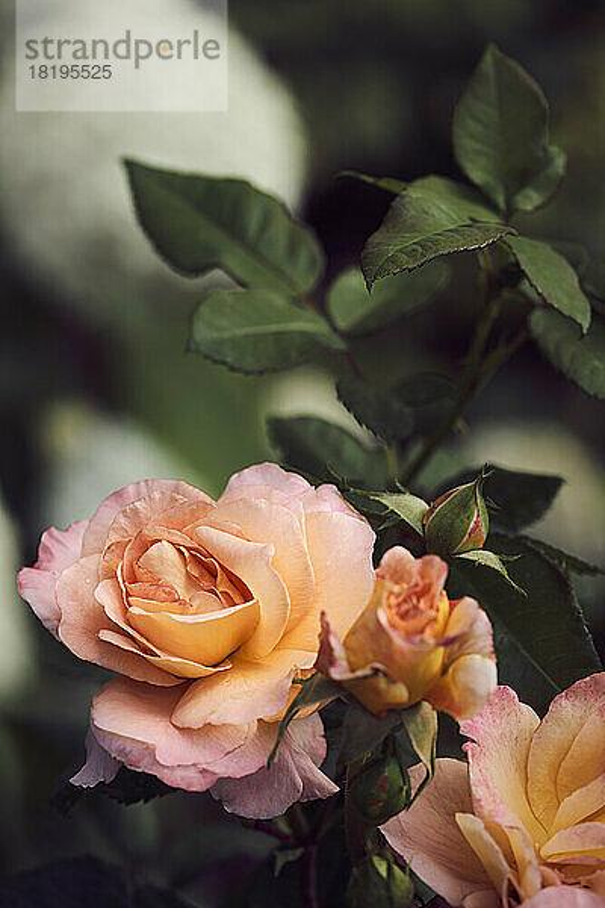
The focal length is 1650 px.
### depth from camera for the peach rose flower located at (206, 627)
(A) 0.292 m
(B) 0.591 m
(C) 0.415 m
C

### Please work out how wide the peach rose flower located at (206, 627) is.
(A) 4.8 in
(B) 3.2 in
B

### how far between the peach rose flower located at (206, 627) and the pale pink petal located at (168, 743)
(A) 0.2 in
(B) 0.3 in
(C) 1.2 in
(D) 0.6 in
C

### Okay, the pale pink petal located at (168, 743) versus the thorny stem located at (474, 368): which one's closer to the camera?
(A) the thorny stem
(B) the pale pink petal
B

